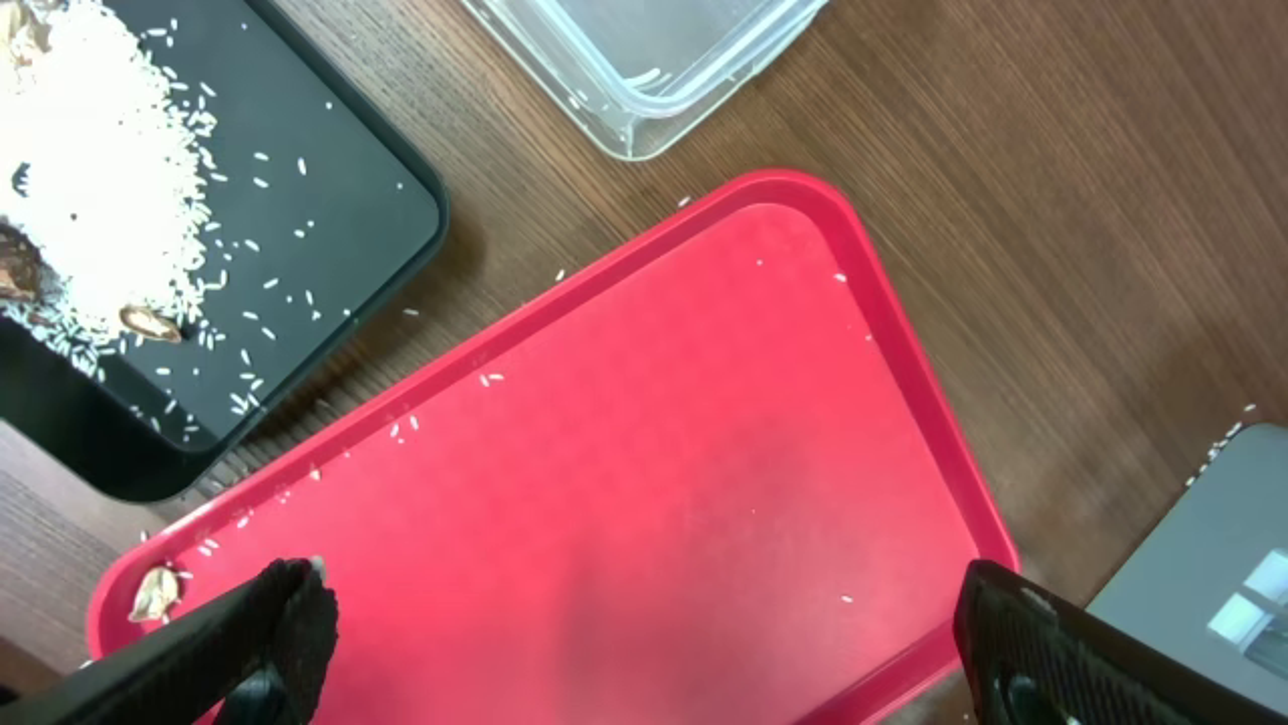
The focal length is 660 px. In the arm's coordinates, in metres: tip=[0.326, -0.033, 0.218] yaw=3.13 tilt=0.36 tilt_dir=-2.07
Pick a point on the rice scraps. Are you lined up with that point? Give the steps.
Rice scraps: pixel (101, 182)
Spot straight below the gripper: (562, 367)
Offset right in the image ≈ -0.195 m
Offset up in the image ≈ 0.082 m
Image right, in the arm's axes = (cos(yaw), sin(yaw)) = (cos(3.13), sin(3.13)) = (-1.000, 0.012)
Image up, in the arm's axes = (-sin(yaw), cos(yaw)) = (-0.012, -1.000)
Move = offset right × image right + offset up × image up = -0.195 × (-1.000, 0.012) + 0.082 × (-0.012, -1.000) = (0.194, -0.084) m
Target = tip + move = (0.326, -0.033) + (0.194, -0.084) = (0.520, -0.117) m
Distance to move = √(0.194² + (-0.084)²) = 0.211 m
Lined up (within 0.02 m)? 0.211 ≥ 0.02, so no
